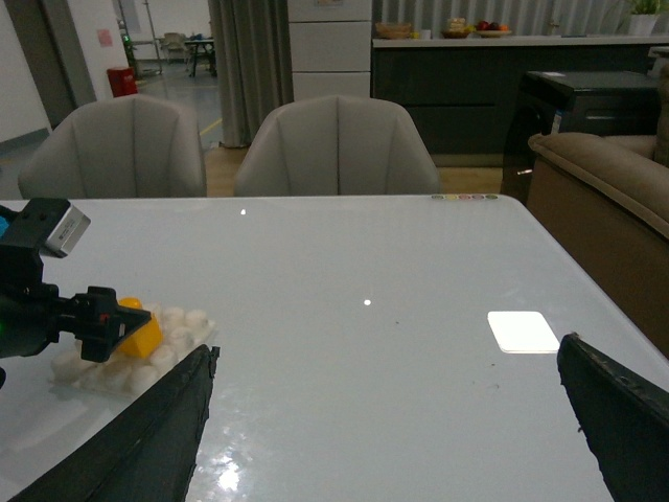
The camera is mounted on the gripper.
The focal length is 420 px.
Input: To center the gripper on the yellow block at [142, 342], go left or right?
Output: Left, no doubt.
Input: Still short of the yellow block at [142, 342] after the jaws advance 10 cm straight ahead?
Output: Yes
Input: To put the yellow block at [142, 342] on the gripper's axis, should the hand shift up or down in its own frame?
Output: You'd move down.
